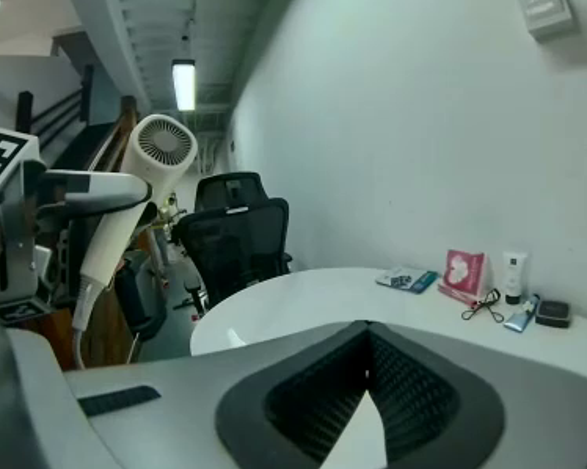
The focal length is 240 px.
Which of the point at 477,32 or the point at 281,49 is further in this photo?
the point at 281,49

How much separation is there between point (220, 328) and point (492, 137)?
759 millimetres

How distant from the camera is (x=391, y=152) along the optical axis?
633mm

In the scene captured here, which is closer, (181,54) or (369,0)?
(369,0)

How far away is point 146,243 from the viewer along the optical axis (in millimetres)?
2796

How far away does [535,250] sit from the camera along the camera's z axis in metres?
0.31

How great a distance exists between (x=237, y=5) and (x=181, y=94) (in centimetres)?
117.9

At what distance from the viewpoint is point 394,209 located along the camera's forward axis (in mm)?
673

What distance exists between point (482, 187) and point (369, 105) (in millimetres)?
459

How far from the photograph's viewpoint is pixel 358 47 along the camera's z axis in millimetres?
649

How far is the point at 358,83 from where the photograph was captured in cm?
69.7

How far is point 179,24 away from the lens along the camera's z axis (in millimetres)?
1592

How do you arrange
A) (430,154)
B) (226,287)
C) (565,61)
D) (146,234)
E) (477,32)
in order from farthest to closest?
(146,234) → (226,287) → (430,154) → (477,32) → (565,61)

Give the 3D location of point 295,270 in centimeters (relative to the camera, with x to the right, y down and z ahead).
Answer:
(1.2, 25.1, 168.6)

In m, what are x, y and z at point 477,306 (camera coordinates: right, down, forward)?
(0.359, 0.160, 0.377)

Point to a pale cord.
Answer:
(87, 284)

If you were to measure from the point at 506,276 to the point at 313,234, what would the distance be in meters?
1.00

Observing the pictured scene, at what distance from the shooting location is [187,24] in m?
1.61
